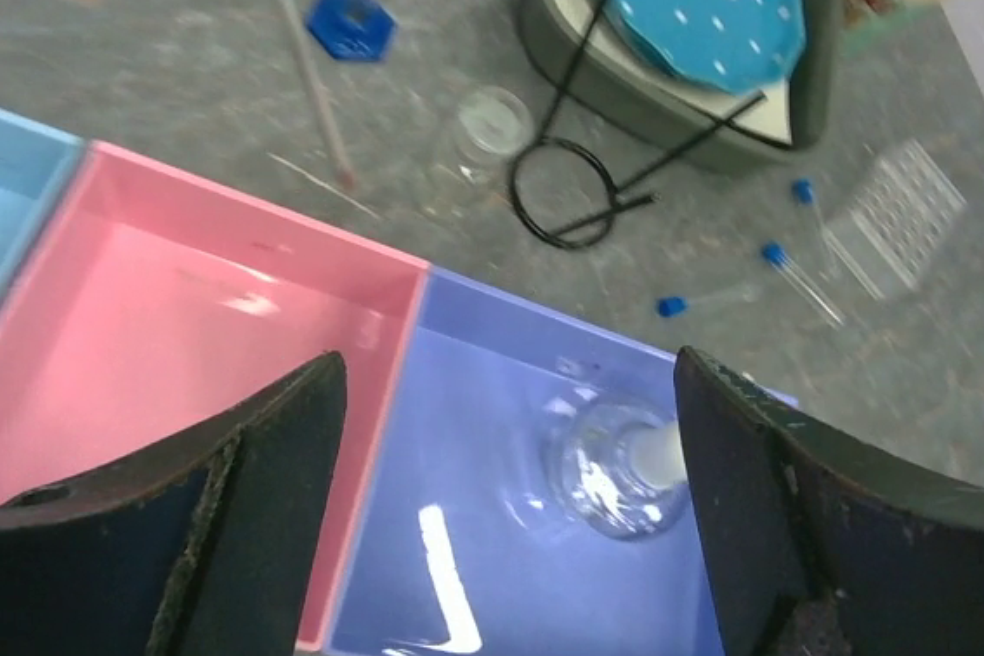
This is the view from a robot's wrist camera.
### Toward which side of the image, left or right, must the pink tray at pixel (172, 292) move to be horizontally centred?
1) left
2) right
2)

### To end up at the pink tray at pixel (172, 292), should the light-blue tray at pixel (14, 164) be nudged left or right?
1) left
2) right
2)

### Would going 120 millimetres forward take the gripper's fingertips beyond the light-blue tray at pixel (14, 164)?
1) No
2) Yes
1)

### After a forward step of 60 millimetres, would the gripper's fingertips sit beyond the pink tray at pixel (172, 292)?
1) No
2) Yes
1)

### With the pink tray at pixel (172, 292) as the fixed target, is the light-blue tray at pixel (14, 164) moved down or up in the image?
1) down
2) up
1)

